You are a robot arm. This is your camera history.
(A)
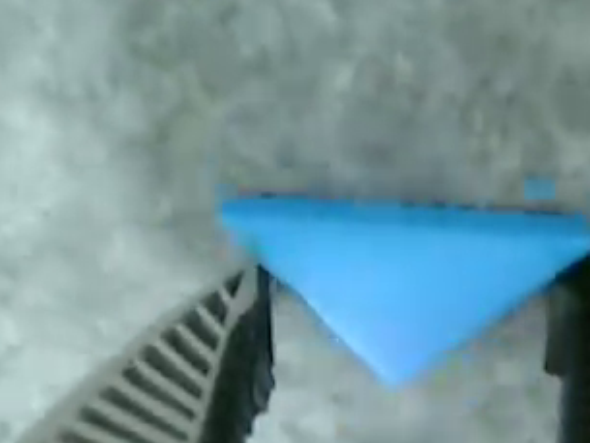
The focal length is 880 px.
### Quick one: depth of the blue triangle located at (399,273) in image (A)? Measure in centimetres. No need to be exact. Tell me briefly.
It's roughly 12cm from the lens.

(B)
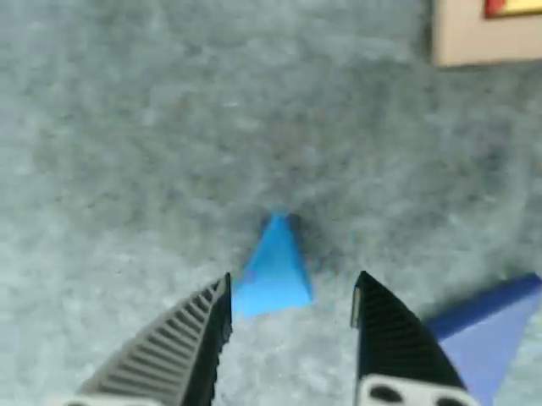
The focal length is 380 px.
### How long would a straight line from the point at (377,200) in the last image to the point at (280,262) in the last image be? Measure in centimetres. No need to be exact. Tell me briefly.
Close to 4cm.

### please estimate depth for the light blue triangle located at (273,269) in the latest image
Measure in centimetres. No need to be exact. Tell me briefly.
Its depth is about 13cm.

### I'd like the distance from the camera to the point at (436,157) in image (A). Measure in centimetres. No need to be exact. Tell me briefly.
Estimated at 12cm.

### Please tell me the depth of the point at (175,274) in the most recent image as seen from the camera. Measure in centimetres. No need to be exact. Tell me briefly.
That's 14cm.

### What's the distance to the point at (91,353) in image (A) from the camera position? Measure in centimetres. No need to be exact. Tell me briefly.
Close to 14cm.

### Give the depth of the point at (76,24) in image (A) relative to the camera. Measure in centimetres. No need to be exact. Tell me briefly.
Approximately 11cm.

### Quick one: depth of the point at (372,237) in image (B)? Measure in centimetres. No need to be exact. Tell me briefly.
12cm from the camera.

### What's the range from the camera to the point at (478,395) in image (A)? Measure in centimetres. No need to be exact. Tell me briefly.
Depth: 13cm.

